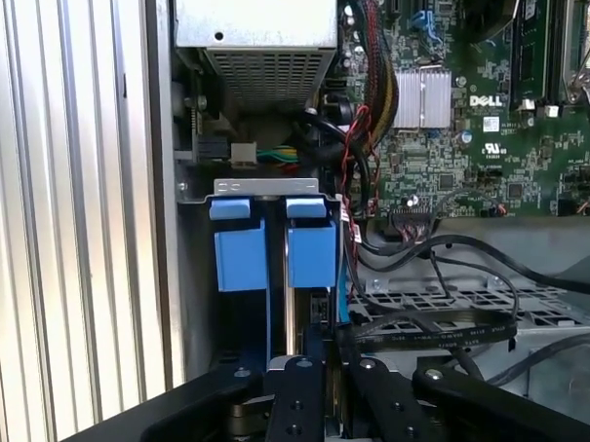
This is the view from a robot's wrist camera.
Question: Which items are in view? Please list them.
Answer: Circuit board, heat sink, cables, blue brackets, metal case, black gripper.

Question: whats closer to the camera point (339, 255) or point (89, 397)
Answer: point (339, 255)

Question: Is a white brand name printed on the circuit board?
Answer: Yes, it is.

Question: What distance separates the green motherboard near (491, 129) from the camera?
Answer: 11.9 inches

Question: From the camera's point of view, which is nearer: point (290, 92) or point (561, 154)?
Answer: point (290, 92)

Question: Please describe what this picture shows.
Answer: The picture shows the inside of an open computer case, with a green circuit board, assorted cables and two blue drive brackets, viewed from above a black gripper.

